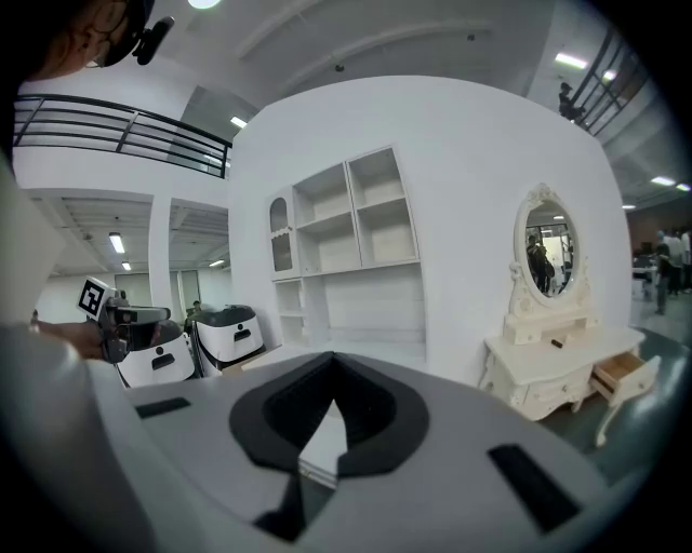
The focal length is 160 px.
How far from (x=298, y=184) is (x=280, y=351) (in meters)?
1.180

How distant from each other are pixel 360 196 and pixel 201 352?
5.717 feet

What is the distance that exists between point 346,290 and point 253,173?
172.4 centimetres

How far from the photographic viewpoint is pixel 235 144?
1.844 metres

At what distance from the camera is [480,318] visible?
78.1cm

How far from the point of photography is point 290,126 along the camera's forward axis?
1.307 m

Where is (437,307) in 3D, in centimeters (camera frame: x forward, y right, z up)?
(89.5, 58.9, -18.9)

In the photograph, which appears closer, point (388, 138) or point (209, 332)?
point (388, 138)

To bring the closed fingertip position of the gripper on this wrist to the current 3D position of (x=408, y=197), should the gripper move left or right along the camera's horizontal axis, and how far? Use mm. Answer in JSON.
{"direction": "right", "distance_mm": 336}

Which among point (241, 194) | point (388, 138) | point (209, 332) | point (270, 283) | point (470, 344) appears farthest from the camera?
point (241, 194)

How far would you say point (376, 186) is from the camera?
1007 millimetres

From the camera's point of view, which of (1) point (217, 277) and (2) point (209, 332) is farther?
(1) point (217, 277)

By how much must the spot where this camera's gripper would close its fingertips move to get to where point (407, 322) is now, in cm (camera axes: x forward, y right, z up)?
(87.7, 43.7, -24.4)

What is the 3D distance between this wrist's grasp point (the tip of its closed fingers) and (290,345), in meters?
1.214

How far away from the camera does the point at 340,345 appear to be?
1096mm

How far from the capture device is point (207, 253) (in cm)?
417.8

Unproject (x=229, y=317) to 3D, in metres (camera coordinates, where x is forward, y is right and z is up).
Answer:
(1.181, -0.910, -0.338)

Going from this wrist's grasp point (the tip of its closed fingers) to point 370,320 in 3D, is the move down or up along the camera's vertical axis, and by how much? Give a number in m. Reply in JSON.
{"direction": "down", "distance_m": 0.253}

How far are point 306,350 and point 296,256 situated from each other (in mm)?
637

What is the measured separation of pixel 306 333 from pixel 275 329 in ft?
1.372

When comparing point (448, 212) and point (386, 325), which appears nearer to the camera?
point (448, 212)

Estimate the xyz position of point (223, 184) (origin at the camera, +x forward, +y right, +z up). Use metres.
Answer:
(1.827, -1.640, 1.296)

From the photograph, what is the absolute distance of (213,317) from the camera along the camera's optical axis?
3.629 feet

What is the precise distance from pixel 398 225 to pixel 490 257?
58.7 cm

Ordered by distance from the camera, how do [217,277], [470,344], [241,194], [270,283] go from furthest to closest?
[217,277]
[241,194]
[270,283]
[470,344]

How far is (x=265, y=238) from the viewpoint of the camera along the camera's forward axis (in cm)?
151.2

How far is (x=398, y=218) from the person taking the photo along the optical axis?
3.148ft
